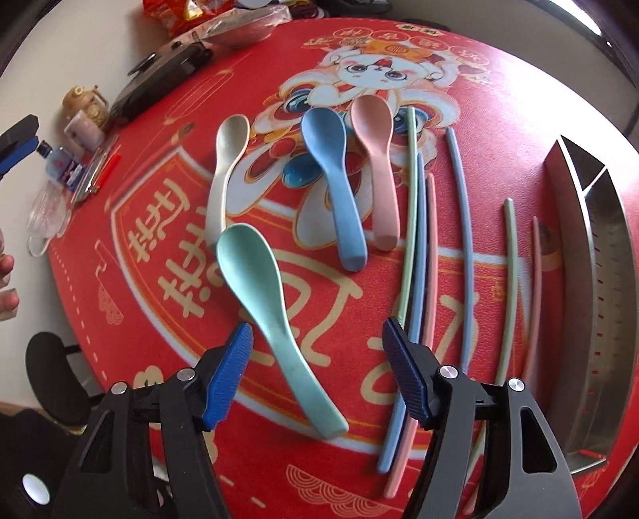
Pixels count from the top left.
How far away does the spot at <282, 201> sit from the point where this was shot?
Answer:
18.4 centimeters.
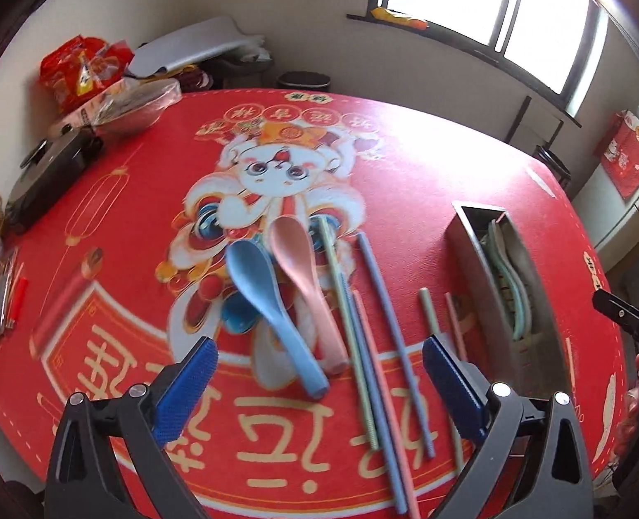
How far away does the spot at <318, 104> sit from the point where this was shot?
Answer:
44.2 centimeters.
